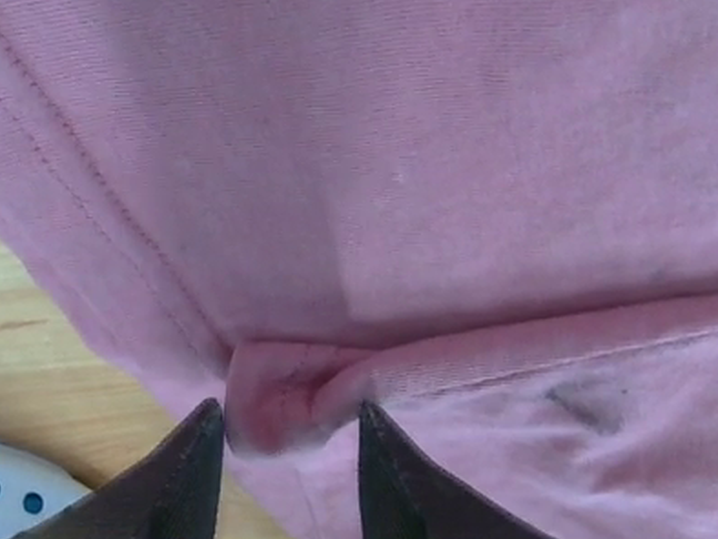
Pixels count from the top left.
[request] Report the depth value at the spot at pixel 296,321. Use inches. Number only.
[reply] 5.6
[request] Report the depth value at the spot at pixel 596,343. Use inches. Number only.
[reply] 5.2
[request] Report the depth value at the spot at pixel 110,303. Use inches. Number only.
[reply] 5.4
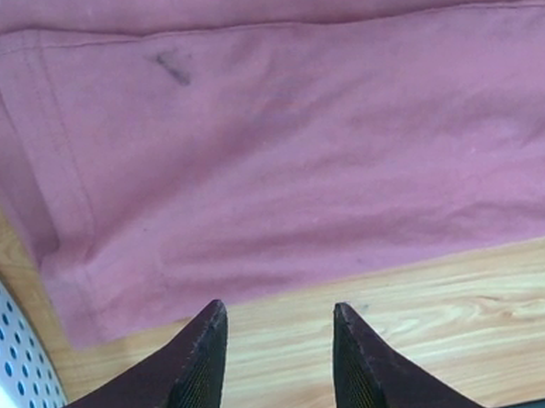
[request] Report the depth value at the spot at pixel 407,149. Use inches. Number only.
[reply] 10.4
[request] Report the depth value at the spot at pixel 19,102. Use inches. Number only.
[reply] 9.4
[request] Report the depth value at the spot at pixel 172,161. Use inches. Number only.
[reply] 10.1
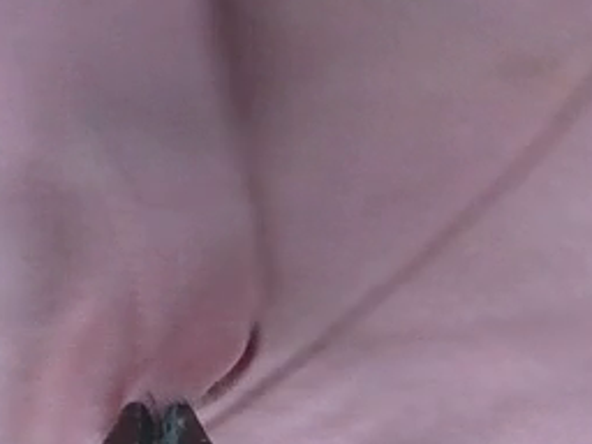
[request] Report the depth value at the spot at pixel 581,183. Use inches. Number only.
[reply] 5.7
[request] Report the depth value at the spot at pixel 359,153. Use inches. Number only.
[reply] 5.7
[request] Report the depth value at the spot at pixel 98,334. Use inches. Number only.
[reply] 6.4
